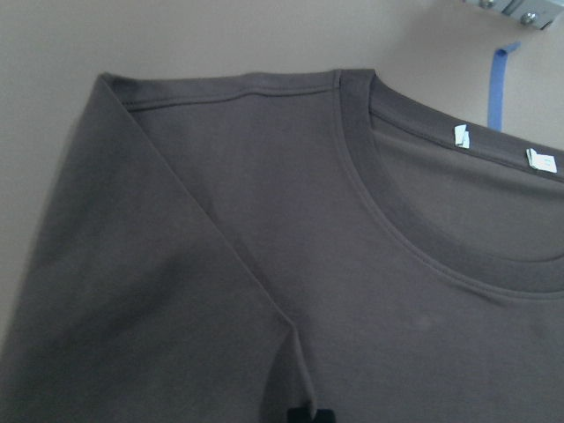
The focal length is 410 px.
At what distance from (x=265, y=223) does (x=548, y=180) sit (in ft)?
0.571

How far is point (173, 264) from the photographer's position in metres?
0.177

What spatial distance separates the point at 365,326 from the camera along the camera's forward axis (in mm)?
188

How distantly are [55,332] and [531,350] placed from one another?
21.7cm

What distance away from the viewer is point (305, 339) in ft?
0.588

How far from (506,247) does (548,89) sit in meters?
0.123

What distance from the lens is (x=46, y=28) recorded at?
20.3 cm

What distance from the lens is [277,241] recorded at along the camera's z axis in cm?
19.2

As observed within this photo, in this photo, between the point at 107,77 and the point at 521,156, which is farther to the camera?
the point at 521,156

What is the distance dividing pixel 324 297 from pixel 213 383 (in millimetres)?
60

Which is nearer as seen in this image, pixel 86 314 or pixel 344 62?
pixel 86 314

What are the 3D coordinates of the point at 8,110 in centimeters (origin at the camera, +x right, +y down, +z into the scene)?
(-12.4, -4.7, 18.5)

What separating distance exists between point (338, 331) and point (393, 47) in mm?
173

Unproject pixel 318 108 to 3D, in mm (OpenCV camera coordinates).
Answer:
(20, -57, 222)

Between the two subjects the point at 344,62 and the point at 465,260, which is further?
the point at 344,62

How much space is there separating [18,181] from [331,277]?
0.473 feet

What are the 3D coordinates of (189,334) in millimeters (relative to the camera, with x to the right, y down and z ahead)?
(-39, 50, 170)

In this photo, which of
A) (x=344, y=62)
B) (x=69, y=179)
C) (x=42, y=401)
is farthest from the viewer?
(x=344, y=62)

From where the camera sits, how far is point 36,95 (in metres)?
0.190

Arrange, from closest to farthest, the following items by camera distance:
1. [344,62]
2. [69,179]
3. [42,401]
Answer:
[42,401]
[69,179]
[344,62]

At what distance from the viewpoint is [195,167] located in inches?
7.68

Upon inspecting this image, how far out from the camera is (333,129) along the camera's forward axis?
0.220m

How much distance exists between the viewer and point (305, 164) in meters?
0.209
